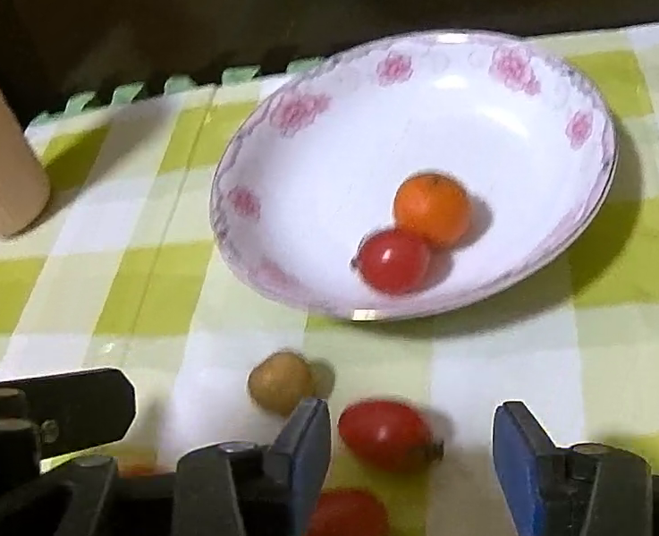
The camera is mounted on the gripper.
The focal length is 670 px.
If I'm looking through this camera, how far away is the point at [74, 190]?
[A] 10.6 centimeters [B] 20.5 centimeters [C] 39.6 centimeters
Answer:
C
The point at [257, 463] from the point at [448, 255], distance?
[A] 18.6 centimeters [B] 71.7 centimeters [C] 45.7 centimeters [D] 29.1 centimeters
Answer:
A
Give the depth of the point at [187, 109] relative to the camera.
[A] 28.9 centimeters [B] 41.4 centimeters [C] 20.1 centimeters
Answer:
B
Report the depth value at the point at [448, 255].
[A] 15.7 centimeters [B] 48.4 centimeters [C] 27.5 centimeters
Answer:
C
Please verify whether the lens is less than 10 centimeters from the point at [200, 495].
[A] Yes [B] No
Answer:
A
